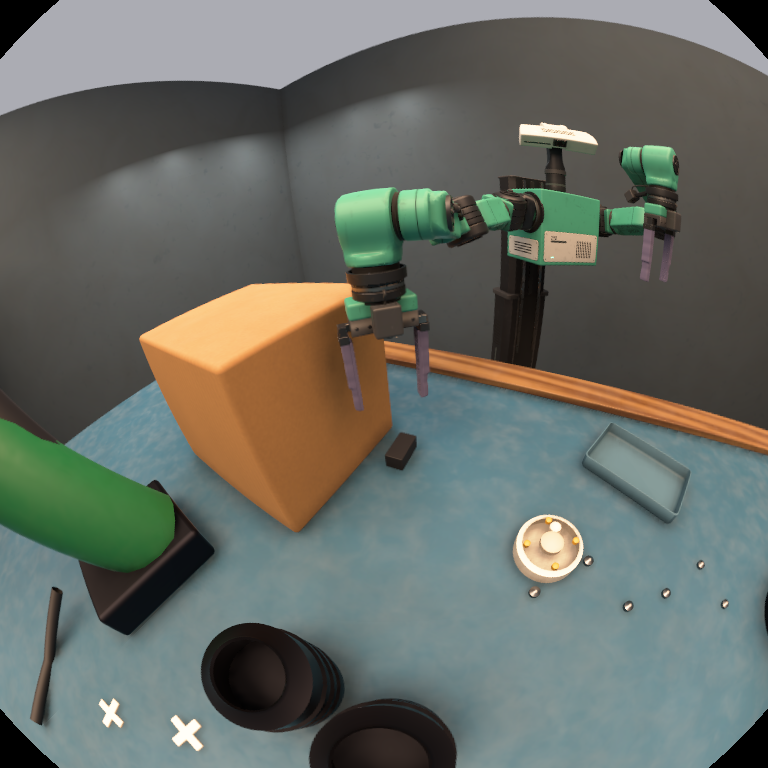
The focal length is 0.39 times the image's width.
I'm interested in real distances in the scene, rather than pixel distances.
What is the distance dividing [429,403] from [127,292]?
1.992m

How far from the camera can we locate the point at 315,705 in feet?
0.491

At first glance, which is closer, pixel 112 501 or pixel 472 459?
pixel 112 501

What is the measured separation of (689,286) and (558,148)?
1.484 meters

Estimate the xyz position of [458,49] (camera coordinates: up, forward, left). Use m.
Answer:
(2.139, 1.032, -0.477)

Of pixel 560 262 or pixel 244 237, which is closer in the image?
pixel 560 262

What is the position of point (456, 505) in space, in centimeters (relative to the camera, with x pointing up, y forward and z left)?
(-19.4, 44.9, -11.6)

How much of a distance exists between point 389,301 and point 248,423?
0.675 feet

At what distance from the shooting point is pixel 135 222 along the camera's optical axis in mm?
1285

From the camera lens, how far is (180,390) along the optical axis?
0.390 metres

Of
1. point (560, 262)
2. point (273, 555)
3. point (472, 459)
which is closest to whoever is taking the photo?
point (273, 555)

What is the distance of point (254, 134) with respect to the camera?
1.752 meters

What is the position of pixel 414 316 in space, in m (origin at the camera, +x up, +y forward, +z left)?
(0.079, 0.348, -0.036)

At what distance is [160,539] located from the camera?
315mm

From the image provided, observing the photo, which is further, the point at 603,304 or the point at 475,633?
the point at 603,304

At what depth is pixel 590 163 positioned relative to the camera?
3.684 ft

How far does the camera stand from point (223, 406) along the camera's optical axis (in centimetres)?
30.1

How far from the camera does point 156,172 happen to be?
4.136 feet

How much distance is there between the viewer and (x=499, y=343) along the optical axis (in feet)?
3.422

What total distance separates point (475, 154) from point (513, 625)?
214.7cm

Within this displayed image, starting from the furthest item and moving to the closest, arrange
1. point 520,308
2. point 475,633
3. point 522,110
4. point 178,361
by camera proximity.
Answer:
point 522,110
point 520,308
point 178,361
point 475,633

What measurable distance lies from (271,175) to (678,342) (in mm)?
3351

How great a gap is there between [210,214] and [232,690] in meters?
2.493
